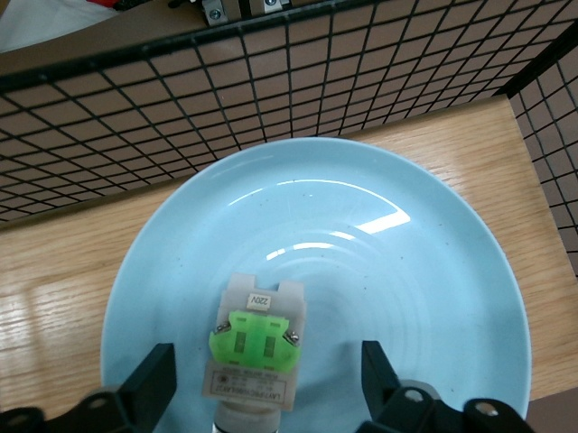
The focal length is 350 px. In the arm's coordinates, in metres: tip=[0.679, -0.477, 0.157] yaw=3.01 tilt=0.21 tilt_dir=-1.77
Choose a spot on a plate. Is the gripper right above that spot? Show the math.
Plate: at (406, 271)
Going straight down, the gripper lands at: (269, 352)
Offset right in the image ≈ 0.068 m
Offset up in the image ≈ 0.037 m
Image right, in the arm's axes = (cos(yaw), sin(yaw)) = (cos(3.01), sin(3.01)) = (-0.991, 0.131)
Image up, in the arm's axes = (-sin(yaw), cos(yaw)) = (-0.131, -0.991)
Move = offset right × image right + offset up × image up = 0.068 × (-0.991, 0.131) + 0.037 × (-0.131, -0.991) = (-0.072, -0.028) m
Goal = tip + move = (0.679, -0.477) + (-0.072, -0.028) = (0.607, -0.505) m
Length of the move = √((-0.072)² + (-0.028)²) = 0.077 m
Lined up (within 0.02 m)? 0.077 ≥ 0.02, so no
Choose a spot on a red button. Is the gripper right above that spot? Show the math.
Red button: at (255, 348)
Going straight down, the gripper lands at: (269, 352)
Offset right in the image ≈ -0.005 m
Offset up in the image ≈ 0.007 m
Image right, in the arm's axes = (cos(yaw), sin(yaw)) = (cos(3.01), sin(3.01)) = (-0.991, 0.131)
Image up, in the arm's axes = (-sin(yaw), cos(yaw)) = (-0.131, -0.991)
Move = offset right × image right + offset up × image up = -0.005 × (-0.991, 0.131) + 0.007 × (-0.131, -0.991) = (0.004, -0.008) m
Goal = tip + move = (0.679, -0.477) + (0.004, -0.008) = (0.683, -0.485) m
Length of the move = √(0.004² + (-0.008)²) = 0.009 m
Lined up (within 0.02 m)? 0.009 < 0.02, so yes
